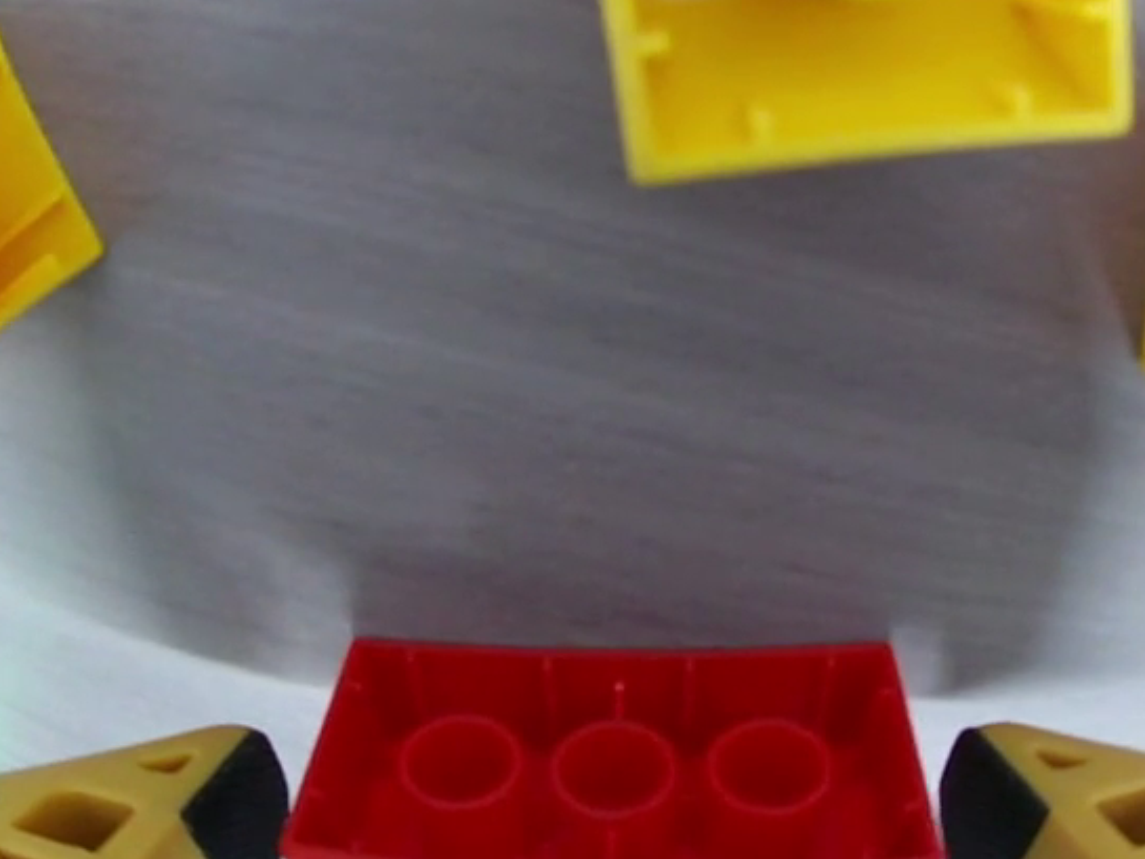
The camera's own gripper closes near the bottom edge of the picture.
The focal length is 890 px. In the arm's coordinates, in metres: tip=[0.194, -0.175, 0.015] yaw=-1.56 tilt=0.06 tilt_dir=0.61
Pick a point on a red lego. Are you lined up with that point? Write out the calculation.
Red lego: at (530, 803)
Spot straight below the gripper: (604, 804)
Error right in the image: about -0.007 m
Error up in the image: about 0.010 m
Image right, in the arm's axes = (cos(yaw), sin(yaw)) = (cos(-1.56), sin(-1.56)) = (0.011, -1.000)
Image up, in the arm's axes = (-sin(yaw), cos(yaw)) = (1.000, 0.011)
Move = error right * image right + error up * image up = -0.007 * (0.011, -1.000) + 0.010 * (1.000, 0.011) = (0.010, 0.007) m
New position = tip + move = (0.194, -0.175) + (0.010, 0.007) = (0.204, -0.168) m
Length of the move = sqrt(0.010^2 + 0.007^2) = 0.012 m
Lined up (within 0.02 m)? 0.012 < 0.02, so yes
